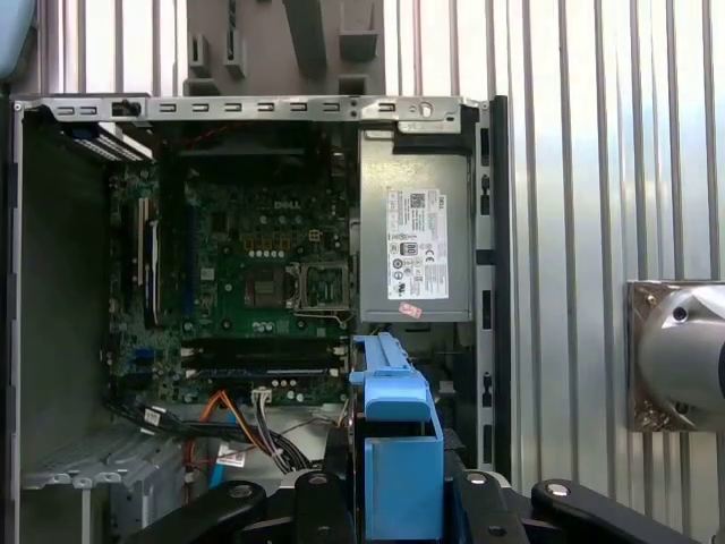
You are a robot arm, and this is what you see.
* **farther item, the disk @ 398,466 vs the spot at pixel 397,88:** The spot at pixel 397,88.
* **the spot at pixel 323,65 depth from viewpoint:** 0.465 metres.
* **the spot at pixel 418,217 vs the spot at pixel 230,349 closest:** The spot at pixel 418,217.
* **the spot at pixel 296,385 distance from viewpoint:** 0.447 metres.
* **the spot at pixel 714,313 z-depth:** 0.412 metres.
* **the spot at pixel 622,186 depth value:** 0.484 metres.
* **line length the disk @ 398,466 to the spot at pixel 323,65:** 0.443 metres.
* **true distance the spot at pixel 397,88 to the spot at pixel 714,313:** 0.379 metres.
